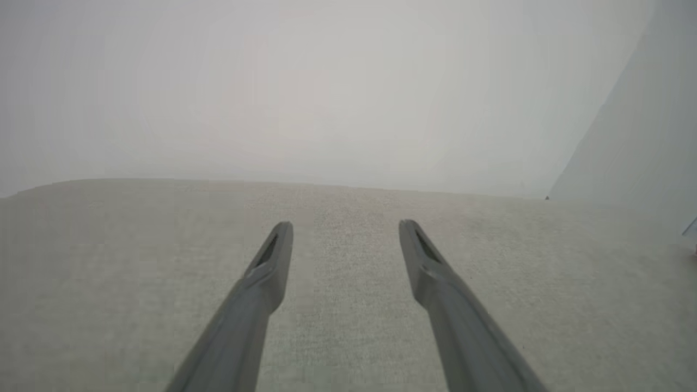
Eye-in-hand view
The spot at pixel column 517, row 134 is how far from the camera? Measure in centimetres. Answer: 59.1 cm
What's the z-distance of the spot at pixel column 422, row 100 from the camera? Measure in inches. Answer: 20.0 in
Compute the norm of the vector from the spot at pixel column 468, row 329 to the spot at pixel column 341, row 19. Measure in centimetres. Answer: 45.3 cm
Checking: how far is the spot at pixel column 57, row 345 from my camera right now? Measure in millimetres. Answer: 157 mm
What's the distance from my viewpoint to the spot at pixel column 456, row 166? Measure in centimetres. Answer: 60.4 cm
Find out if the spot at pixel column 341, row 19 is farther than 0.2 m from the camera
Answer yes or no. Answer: Yes
